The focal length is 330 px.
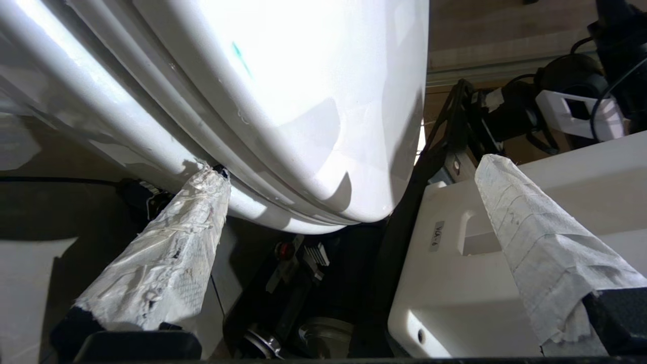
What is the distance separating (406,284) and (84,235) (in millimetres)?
435

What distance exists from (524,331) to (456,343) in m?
0.06

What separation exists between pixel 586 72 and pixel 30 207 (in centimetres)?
76.1

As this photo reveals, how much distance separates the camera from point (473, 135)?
0.53 meters

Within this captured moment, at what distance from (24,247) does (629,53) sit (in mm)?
810

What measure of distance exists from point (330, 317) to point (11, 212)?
406mm

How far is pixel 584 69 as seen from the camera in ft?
1.51

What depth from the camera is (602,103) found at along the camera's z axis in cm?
44.1

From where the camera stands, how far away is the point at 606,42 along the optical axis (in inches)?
17.33

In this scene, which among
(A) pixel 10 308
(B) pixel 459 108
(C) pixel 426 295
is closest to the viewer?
(C) pixel 426 295

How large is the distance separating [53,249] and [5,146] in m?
0.14

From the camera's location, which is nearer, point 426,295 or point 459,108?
point 426,295

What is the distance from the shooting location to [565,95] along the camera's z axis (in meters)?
0.46

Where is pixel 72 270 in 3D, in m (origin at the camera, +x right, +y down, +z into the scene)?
(-0.337, 0.114, 0.433)

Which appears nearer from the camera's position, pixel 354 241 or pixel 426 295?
pixel 426 295

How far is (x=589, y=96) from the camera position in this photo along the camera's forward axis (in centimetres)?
45.2

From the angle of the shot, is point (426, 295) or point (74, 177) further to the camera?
point (74, 177)

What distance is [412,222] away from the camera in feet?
1.16

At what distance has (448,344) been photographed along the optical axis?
0.28 metres

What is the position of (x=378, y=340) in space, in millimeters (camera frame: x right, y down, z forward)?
(47, 132, 277)

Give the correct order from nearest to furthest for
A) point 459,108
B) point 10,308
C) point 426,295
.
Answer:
point 426,295
point 10,308
point 459,108

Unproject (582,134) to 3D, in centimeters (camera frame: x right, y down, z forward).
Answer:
(37.8, -7.5, 47.4)

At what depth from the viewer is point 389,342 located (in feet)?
0.89
